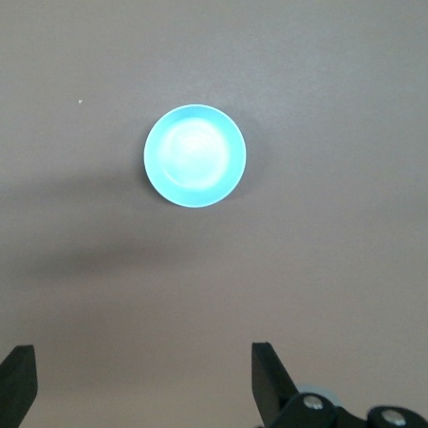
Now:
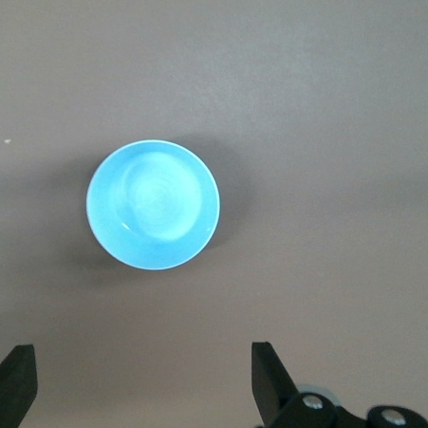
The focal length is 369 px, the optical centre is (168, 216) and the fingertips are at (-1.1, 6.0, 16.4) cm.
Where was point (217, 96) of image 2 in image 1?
[248, 78]
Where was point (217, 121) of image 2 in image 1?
[246, 98]
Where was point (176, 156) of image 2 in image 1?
[213, 120]
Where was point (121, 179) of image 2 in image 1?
[169, 138]
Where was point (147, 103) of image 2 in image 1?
[193, 79]
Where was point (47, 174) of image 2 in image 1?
[110, 130]
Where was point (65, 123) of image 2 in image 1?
[127, 90]
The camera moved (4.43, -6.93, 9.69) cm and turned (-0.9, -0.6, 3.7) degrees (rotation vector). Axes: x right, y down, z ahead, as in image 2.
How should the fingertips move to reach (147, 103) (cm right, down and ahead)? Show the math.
Same point in image 1: (193, 79)
Lens distortion: small
With the camera's turn undone = (193, 79) rotated by (0.9, 0.6, -3.7) degrees = (188, 71)
Disparity in x = 188 − 147 = 41 px
Pixels from centre = 188 − 168 = 20 px
Depth = (focal length × move right − pixels from centre × move ahead) ÷ disparity = (369 × 4.43 − 20 × 9.69) ÷ 41 = (1634.67 − 193.8) ÷ 41 = 1440.87 ÷ 41 = 35.1 cm
Right of the camera = (x − centre x) × depth ÷ focal length = (147 − 168) × 35.1 ÷ 369 = -2.0 cm
Down from the camera = (y − centre y) × depth ÷ focal length = (103 − 216) × 35.1 ÷ 369 = -10.7 cm
Offset = (right, down, depth) − fingertips = (-2.0, -10.7, 35.1) − (-1.1, 6.0, 16.4) = (-0.9, -16.7, 18.7) cm
Is that point where the fingertips would close? no
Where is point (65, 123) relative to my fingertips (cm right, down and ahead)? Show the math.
Same point in image 1: (127, 90)
Lens distortion: small
With the camera's turn undone = (127, 90) rotated by (0.9, 0.6, -3.7) degrees = (122, 86)
Disparity in x = 122 − 65 = 57 px
Pixels from centre = 122 − 168 = -46 px
Depth = (focal length × move right − pixels from centre × move ahead) ÷ disparity = (369 × 4.43 − (-46) × 9.69) ÷ 57 = (1634.67 − (-445.74)) ÷ 57 = 2080.41 ÷ 57 = 36.5 cm
Right of the camera ≈ -10.3 cm
Down from the camera ≈ -9.3 cm
Offset = (right, down, depth) − fingertips = (-10.3, -9.3, 36.5) − (-1.1, 6.0, 16.4) = (-9.2, -15.3, 20.1) cm
Is that point where the fingertips would close? no
